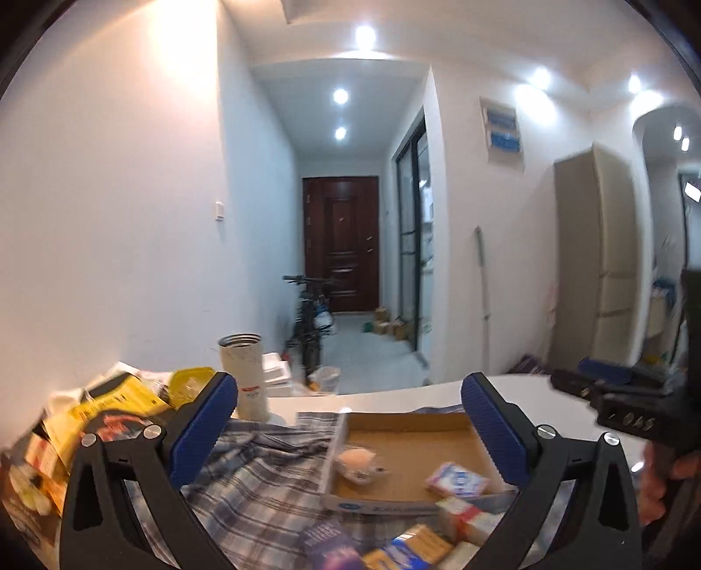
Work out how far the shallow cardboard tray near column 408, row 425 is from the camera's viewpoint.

About 41.8 centimeters.

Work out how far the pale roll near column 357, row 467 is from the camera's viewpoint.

About 30.7 centimeters.

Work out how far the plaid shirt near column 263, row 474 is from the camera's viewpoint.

About 32.1 centimeters.

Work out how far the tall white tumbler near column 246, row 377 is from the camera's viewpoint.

About 43.2 centimeters.

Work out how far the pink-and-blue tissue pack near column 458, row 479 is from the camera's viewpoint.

About 27.8 centimeters.

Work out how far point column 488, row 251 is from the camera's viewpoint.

About 152.4 centimeters.

